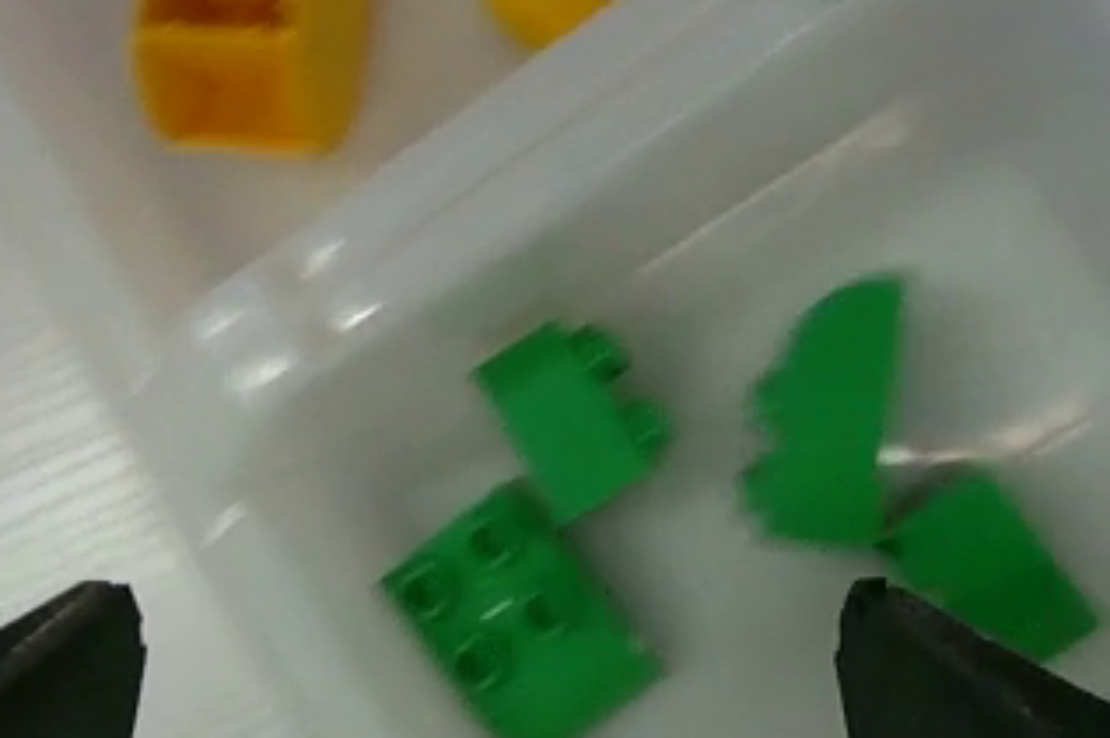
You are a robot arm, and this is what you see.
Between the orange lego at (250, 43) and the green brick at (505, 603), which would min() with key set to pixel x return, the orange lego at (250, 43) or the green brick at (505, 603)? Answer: the orange lego
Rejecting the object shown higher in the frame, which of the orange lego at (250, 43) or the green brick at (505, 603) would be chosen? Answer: the green brick
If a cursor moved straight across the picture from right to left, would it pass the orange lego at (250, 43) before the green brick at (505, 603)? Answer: no
